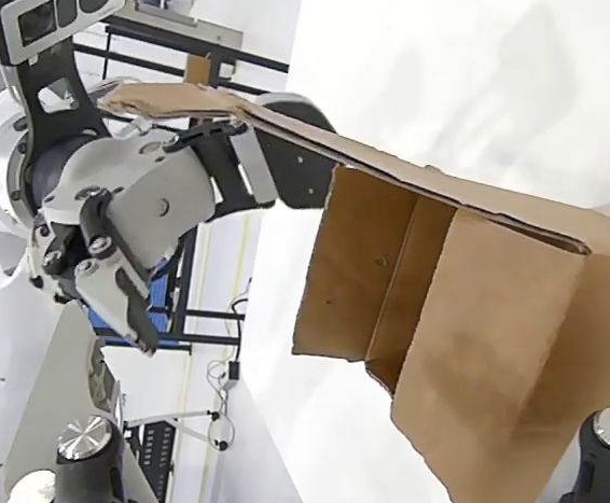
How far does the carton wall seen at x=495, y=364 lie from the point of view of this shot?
About 12.4 cm from the camera.
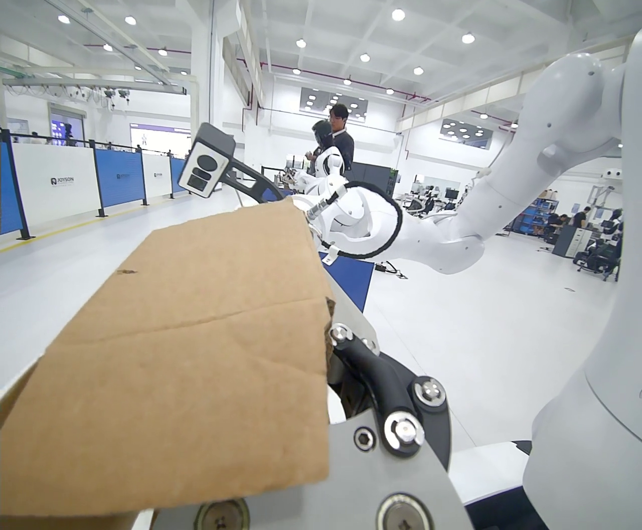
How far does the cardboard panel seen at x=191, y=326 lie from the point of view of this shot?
About 6.2 cm from the camera.
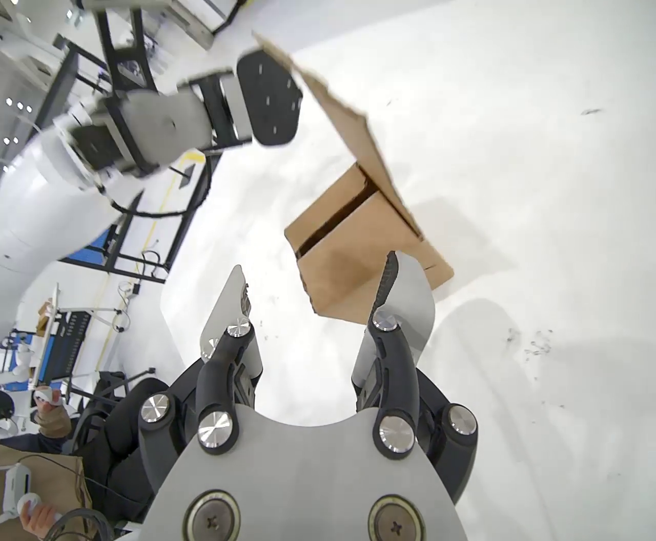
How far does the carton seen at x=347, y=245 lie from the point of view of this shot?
About 14.7 cm from the camera.
